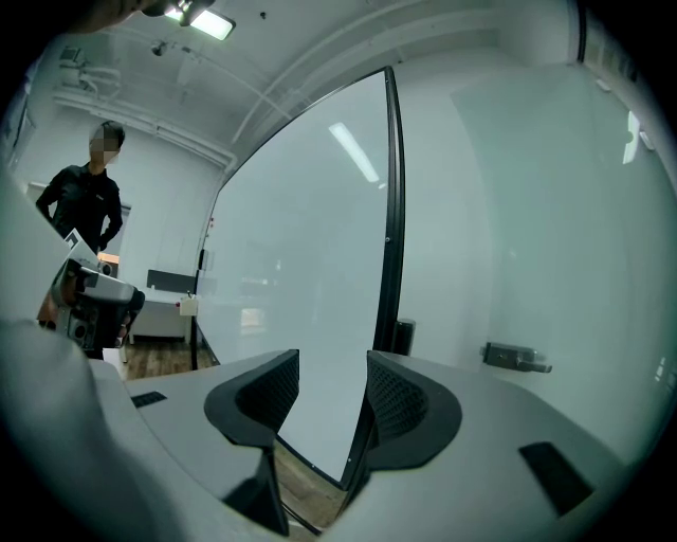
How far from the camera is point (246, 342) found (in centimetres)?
32.6

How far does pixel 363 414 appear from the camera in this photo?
14.9 centimetres

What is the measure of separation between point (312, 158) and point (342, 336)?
328 millimetres

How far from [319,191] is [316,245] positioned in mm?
97

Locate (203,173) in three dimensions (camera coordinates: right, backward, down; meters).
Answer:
(-2.096, -1.835, -1.535)

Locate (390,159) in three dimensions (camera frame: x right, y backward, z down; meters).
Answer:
(0.071, -0.179, -0.147)

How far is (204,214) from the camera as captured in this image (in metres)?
1.962

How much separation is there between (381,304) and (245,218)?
0.467 metres

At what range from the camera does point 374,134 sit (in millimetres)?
199

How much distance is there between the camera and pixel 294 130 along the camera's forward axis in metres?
0.369

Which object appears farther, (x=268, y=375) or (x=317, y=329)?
(x=317, y=329)

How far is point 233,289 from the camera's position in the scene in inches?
16.23

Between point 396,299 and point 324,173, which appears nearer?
point 396,299

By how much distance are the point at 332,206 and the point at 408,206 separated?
0.108m

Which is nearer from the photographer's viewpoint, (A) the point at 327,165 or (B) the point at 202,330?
(A) the point at 327,165

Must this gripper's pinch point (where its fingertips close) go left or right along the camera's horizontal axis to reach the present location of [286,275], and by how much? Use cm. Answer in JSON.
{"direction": "left", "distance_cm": 8.1}

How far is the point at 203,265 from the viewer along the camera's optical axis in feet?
2.324

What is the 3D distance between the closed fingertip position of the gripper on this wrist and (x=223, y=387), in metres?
0.070

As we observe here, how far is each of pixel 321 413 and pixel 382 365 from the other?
0.181 m

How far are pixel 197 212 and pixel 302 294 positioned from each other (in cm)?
277.8

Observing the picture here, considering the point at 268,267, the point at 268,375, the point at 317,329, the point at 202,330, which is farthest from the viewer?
the point at 202,330

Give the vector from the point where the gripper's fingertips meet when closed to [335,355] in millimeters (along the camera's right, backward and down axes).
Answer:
(5, -79, 52)

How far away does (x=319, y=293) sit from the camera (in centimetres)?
21.6

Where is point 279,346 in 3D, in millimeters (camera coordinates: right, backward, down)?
(-99, -252, 131)

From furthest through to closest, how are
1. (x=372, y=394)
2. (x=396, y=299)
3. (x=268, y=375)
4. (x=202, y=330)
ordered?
(x=202, y=330) > (x=396, y=299) > (x=372, y=394) > (x=268, y=375)

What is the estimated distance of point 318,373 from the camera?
195mm

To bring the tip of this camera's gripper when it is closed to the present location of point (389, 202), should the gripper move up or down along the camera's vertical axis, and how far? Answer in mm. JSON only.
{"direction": "up", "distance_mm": 133}
